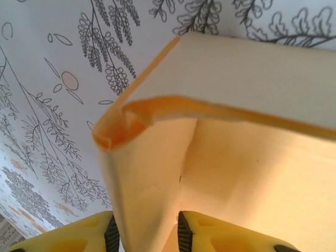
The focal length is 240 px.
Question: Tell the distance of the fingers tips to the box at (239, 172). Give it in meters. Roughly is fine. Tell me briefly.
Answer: The Euclidean distance from the gripper fingertips to the box at (239, 172) is 0.04 meters.

